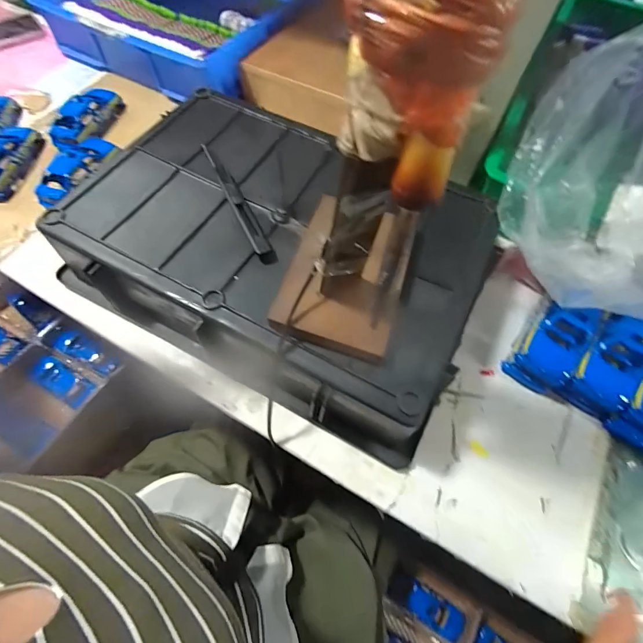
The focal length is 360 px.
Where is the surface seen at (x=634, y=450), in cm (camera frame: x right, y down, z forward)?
(31.2, 12.8, 35.5)

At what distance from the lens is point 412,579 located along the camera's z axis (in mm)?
607

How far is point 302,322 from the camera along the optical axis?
0.296m

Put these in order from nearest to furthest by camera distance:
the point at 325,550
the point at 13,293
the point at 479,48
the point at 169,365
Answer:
1. the point at 479,48
2. the point at 169,365
3. the point at 325,550
4. the point at 13,293

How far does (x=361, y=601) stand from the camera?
1.514 feet

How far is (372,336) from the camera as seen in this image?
0.296 m

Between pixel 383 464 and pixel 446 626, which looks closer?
pixel 383 464

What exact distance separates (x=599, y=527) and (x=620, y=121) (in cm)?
38.5

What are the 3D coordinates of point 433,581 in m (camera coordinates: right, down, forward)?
(0.190, 0.442, 0.605)

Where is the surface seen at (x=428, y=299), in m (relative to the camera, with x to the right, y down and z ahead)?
(0.100, -0.020, 0.333)

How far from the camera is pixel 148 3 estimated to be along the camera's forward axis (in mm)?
634

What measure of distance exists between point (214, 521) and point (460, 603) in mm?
458

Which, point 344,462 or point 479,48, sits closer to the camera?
point 479,48

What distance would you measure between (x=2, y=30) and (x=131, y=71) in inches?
12.80

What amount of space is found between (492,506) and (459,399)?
10.0 cm

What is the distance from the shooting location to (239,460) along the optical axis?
1.813ft

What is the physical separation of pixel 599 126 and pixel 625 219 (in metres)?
0.101

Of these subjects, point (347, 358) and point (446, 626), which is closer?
point (347, 358)

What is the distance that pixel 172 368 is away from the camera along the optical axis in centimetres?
38.5

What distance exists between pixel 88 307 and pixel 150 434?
24.2 centimetres

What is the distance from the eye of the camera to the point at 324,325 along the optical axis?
11.73 inches

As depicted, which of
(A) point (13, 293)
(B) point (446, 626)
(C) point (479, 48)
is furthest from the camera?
(A) point (13, 293)

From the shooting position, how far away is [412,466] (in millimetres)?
342
